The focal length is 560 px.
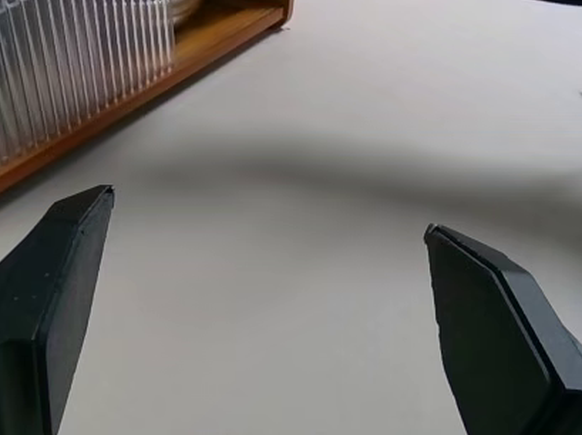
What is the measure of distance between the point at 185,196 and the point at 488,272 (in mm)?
227

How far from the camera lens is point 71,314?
7.8 centimetres

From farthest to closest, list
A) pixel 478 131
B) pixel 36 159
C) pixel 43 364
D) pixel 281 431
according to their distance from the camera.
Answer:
pixel 478 131 → pixel 36 159 → pixel 281 431 → pixel 43 364

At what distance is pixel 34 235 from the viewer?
0.265 feet

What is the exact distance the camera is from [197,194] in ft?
0.99

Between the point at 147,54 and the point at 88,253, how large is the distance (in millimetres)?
279

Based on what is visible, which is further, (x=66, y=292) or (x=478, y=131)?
(x=478, y=131)

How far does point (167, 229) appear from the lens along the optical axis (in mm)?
277

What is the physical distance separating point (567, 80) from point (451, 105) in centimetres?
12.2

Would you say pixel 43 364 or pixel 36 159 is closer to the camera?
pixel 43 364

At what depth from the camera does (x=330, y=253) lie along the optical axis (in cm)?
27.7

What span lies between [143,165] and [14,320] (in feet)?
0.85

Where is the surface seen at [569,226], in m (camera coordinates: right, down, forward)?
(0.147, 0.004, 0.313)

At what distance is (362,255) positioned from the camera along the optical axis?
0.28 metres

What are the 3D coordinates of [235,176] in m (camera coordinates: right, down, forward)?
(-0.032, -0.023, 0.318)

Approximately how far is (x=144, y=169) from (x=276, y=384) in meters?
0.15

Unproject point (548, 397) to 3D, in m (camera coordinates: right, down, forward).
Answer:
(0.032, 0.022, 0.075)

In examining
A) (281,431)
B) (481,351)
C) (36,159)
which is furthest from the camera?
(36,159)

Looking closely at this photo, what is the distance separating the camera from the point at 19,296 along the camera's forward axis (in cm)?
7.0

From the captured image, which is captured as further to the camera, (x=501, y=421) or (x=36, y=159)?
(x=36, y=159)

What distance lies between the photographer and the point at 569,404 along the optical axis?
74mm

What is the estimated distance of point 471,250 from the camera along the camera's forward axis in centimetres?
9.7

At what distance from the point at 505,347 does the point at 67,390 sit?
6.3 cm
